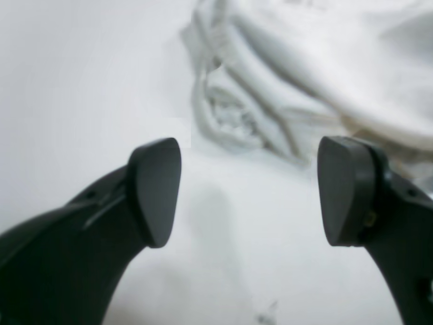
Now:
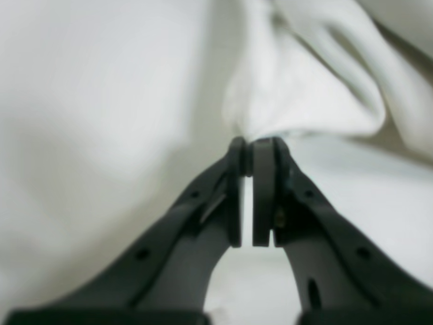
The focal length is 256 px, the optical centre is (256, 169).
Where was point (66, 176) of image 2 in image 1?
[52, 106]
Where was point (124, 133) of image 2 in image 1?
[102, 85]
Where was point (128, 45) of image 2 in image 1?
[121, 41]
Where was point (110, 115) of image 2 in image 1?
[96, 75]
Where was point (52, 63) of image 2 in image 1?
[68, 44]
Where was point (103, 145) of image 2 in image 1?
[85, 91]
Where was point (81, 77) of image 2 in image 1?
[84, 53]
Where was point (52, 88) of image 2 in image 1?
[63, 57]
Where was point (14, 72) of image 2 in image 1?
[40, 46]
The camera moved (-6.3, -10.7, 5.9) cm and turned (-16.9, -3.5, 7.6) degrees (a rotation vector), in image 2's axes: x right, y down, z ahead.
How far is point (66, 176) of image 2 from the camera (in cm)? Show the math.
Same point in image 1: (52, 106)
Lens distortion: small
Without the rotation = (52, 106) rotated by (16.9, 3.5, -7.6) degrees = (45, 53)
Shift in y = 53 - 176 = -123 px
Pixels from centre = 53 - 169 = -116 px
Depth = (focal length · move down - pixels from centre · move ahead) / shift = (256 · (-10.7) - (-116) · 5.9) / (-123) = (-2739.2 - (-684.4)) / (-123) = -2054.8 / (-123) = 16.7 cm
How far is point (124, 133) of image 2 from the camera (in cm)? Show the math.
Same point in image 1: (102, 85)
Lens distortion: small
Without the rotation = (102, 85) rotated by (16.9, 3.5, -7.6) degrees = (87, 19)
Shift in y = 19 - 133 = -114 px
Pixels from centre = 19 - 169 = -150 px
Depth = (focal length · move down - pixels from centre · move ahead) / shift = (256 · (-10.7) - (-150) · 5.9) / (-114) = (-2739.2 - (-885)) / (-114) = -1854.2 / (-114) = 16.3 cm
